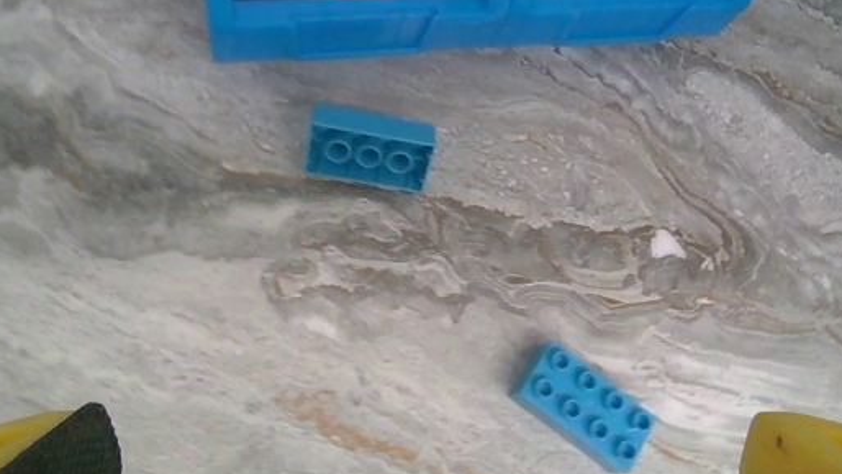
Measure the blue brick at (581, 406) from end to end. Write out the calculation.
True size ~ 6.5 cm
Edges: (529, 366), (640, 450)
Apparent size = sqrt((640 - 529)**2 + (450 - 366)**2) = 139 px
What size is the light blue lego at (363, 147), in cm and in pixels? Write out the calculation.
True size ~ 6.1 cm
Edges: (312, 138), (429, 159)
Apparent size = sqrt((429 - 312)**2 + (159 - 138)**2) = 119 px
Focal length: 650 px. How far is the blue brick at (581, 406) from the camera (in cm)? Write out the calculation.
Distance from the camera = focal length * true size / apparent size = 650 * 6.5 / 139 = 30.4 cm
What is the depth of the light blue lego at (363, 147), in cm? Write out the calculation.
Distance from the camera = focal length * true size / apparent size = 650 * 6.1 / 119 = 33.3 cm
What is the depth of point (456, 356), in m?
0.324
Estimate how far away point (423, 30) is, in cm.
33.9
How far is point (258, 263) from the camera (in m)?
0.322
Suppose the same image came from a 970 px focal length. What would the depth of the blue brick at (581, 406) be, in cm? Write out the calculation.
Distance from the camera = focal length * true size / apparent size = 970 * 6.5 / 139 = 45.4 cm
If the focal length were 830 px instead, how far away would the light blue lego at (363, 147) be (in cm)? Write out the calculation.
Distance from the camera = focal length * true size / apparent size = 830 * 6.1 / 119 = 42.5 cm
